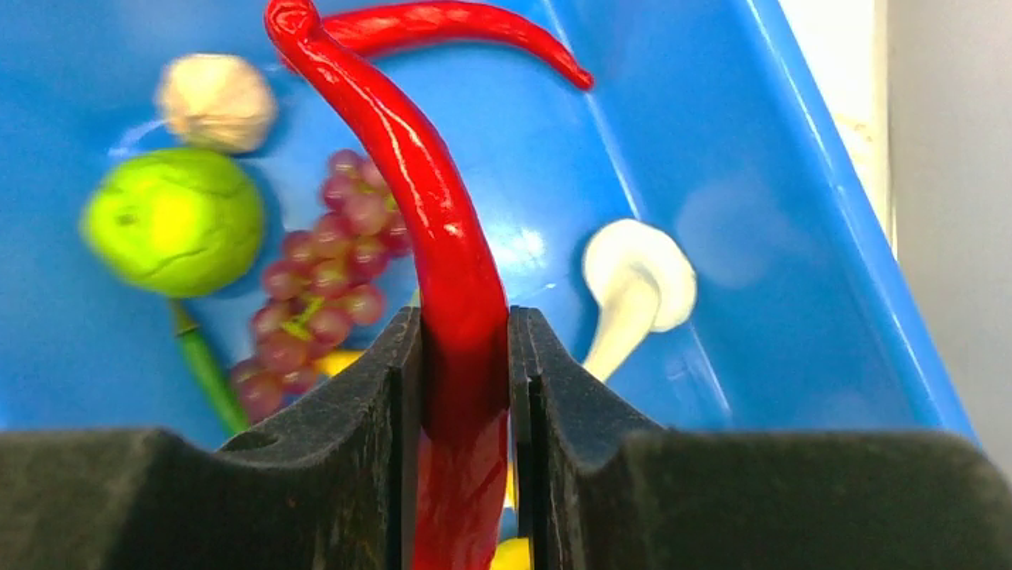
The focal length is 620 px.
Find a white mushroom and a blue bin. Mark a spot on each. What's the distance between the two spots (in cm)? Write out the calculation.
White mushroom: at (638, 280), depth: about 30.5 cm
Blue bin: at (787, 138), depth: about 22.9 cm
Offset in the image plane: about 6.9 cm
Depth offset = 30.5 - 22.9 = 7.6 cm
Distance = sqrt(offset in the image plane^2 + depth offset^2) = sqrt(6.9^2 + 7.6^2) = 10.3 cm
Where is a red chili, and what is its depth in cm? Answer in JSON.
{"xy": [421, 182], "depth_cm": 12.3}
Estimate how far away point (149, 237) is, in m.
0.242
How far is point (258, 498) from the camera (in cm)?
4.4
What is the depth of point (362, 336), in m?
0.279
